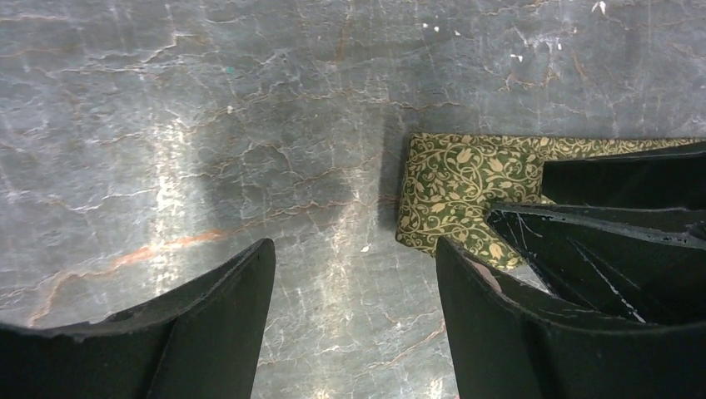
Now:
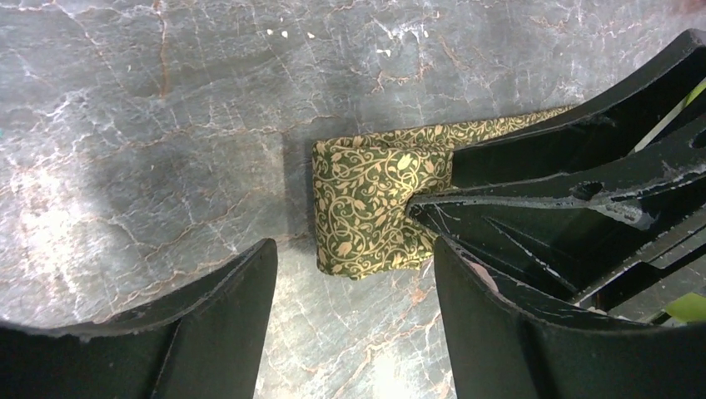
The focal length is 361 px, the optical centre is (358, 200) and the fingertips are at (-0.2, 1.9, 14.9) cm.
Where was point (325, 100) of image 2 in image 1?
[457, 89]
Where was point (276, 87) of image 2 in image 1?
[420, 71]
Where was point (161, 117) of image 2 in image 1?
[331, 79]
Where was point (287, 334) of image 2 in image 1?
[380, 282]
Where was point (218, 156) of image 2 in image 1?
[364, 118]
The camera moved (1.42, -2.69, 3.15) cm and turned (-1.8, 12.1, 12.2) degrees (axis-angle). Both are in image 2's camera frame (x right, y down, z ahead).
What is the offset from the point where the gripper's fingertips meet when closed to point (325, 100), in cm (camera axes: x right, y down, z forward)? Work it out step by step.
Same point in image 1: (457, 89)
Lens distortion: small
Corrected for the turn = (457, 89) rotated by (1.8, -12.1, -12.2) degrees = (353, 70)
Parallax in y = 70 − 100 = -30 px
Pixels from centre = 70 − 200 = -130 px
Depth = (focal length × move down − pixels from centre × move ahead) / parallax = (361 × (-2.69) − (-130) × 3.15) / (-30) = (-971.09 − (-409.5)) / (-30) = -561.59 / (-30) = 18.7 cm
Right of the camera = (x − centre x) × depth / focal length = (325 − 358) × 18.7 / 361 = -1.7 cm
Down from the camera = (y − centre y) × depth / focal length = (100 − 200) × 18.7 / 361 = -5.2 cm
Offset = (right, down, depth) − fingertips = (-1.7, -5.2, 18.7) − (-0.2, 1.9, 14.9) = (-1.5, -7.1, 3.8) cm
Between the fingers? no
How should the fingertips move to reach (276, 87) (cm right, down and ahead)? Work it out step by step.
Same point in image 1: (420, 71)
Lens distortion: small
Corrected for the turn = (420, 71) rotated by (1.8, -12.1, -12.2) degrees = (314, 57)
Parallax in x = 314 − 276 = 38 px
Pixels from centre = 314 − 358 = -44 px
Depth = (focal length × move right − pixels from centre × move ahead) / parallax = (361 × 1.42 − (-44) × 3.15) / 38 = (512.62 − (-138.6)) / 38 = 651.22 / 38 = 17.1 cm
Right of the camera = (x − centre x) × depth / focal length = (276 − 358) × 17.1 / 361 = -3.9 cm
Down from the camera = (y − centre y) × depth / focal length = (87 − 200) × 17.1 / 361 = -5.4 cm
Offset = (right, down, depth) − fingertips = (-3.9, -5.4, 17.1) − (-0.2, 1.9, 14.9) = (-3.7, -7.3, 2.2) cm
Between the fingers? no
